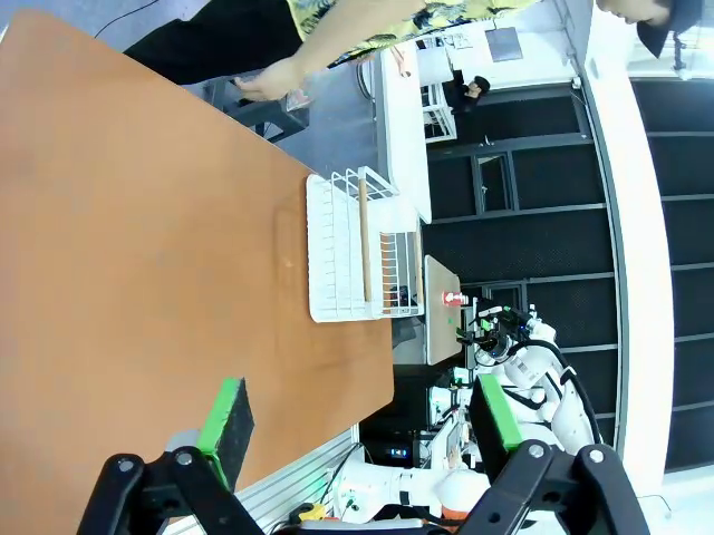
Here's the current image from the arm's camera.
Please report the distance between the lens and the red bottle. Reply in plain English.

Looking through the camera, the red bottle is about 2.471 meters away.

